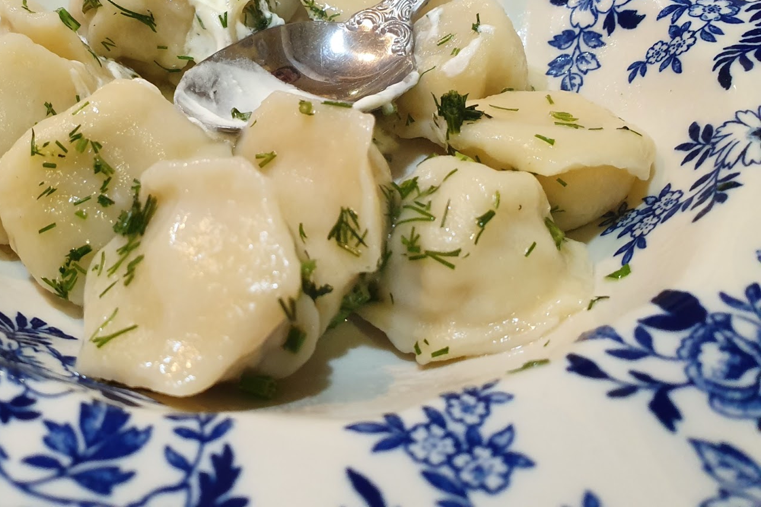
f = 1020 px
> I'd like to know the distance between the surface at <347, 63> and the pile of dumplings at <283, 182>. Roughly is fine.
2 inches
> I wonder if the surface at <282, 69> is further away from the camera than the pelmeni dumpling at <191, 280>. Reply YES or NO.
YES
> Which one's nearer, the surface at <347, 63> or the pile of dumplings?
The pile of dumplings
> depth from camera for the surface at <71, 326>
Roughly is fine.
9 inches
